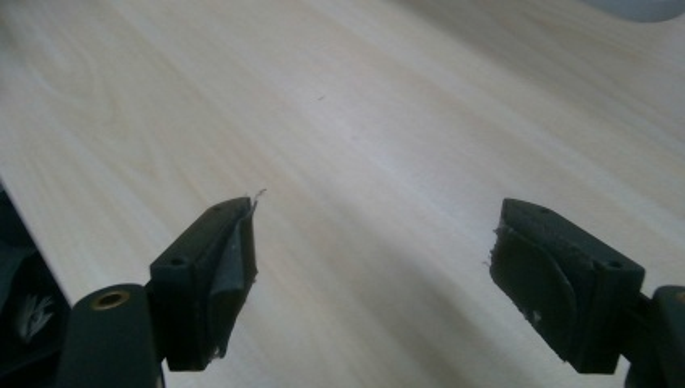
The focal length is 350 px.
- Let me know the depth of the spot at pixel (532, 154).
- 15.0 cm.
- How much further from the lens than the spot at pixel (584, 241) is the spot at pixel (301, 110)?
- 10.4 cm.
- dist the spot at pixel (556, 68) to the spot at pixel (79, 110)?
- 25.3 cm.
